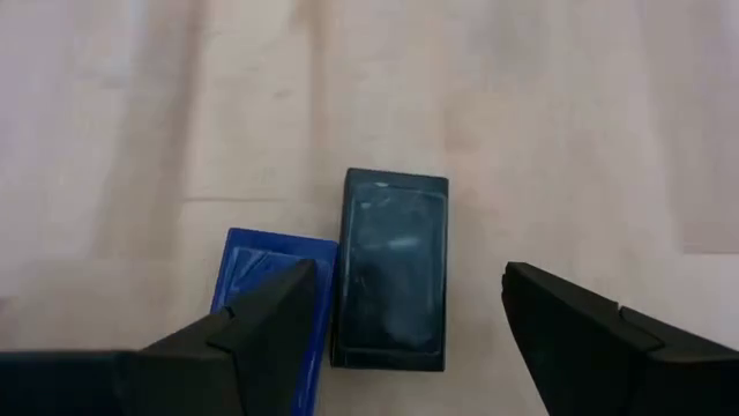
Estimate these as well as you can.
left shift needed to align gripper with the blue block located at (x=260, y=253)? Answer yes or no. yes
